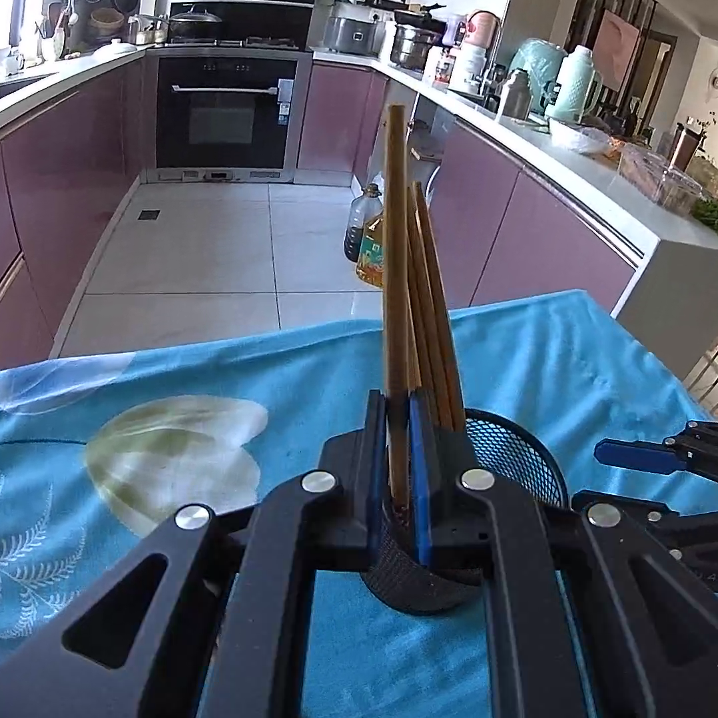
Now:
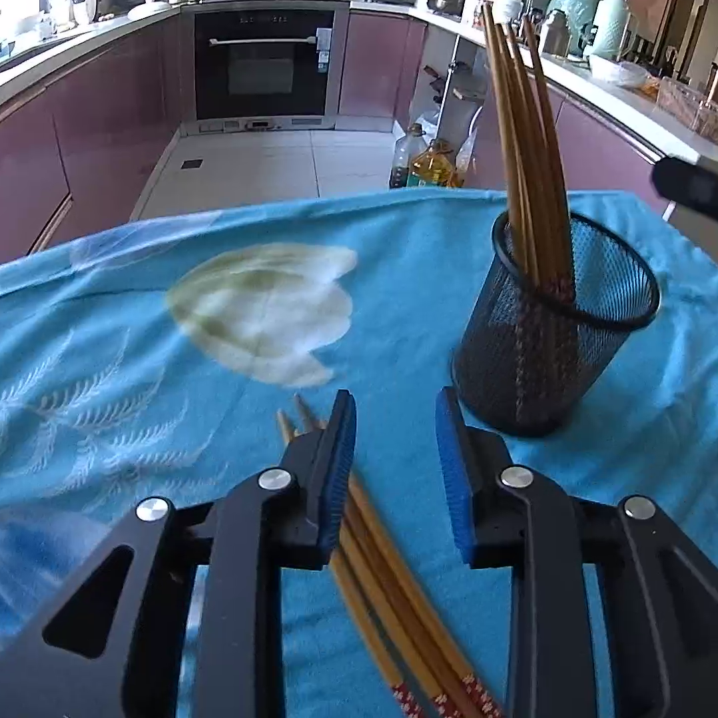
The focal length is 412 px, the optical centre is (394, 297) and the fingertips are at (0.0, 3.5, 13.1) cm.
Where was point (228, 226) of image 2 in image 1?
[140, 374]
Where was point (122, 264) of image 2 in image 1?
[43, 410]
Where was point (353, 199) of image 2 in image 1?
[270, 339]
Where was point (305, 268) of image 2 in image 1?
[215, 427]
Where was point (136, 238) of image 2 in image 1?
[56, 378]
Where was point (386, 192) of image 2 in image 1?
[307, 324]
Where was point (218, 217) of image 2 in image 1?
[132, 360]
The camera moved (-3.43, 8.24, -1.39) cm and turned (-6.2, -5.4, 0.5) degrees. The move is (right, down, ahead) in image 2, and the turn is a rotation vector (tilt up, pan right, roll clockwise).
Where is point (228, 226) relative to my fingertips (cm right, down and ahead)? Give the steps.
In image 1: (140, 374)
Lens distortion: too large to triangulate
Estimated depth ≈ 28.8 cm
Right of the camera ≈ -12.5 cm
Down from the camera ≈ -5.4 cm
Offset = (right, down, depth) − fingertips = (-12.5, -5.4, 28.8) − (0.0, 3.5, 13.1) = (-12.5, -8.9, 15.7) cm
Between the fingers? no
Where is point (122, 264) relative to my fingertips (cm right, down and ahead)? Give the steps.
In image 1: (43, 410)
Lens distortion: too large to triangulate
Estimated depth ≈ 24.8 cm
Right of the camera ≈ -19.5 cm
Down from the camera ≈ -2.4 cm
Offset = (right, down, depth) − fingertips = (-19.5, -2.4, 24.8) − (0.0, 3.5, 13.1) = (-19.5, -5.9, 11.7) cm
Between the fingers? no
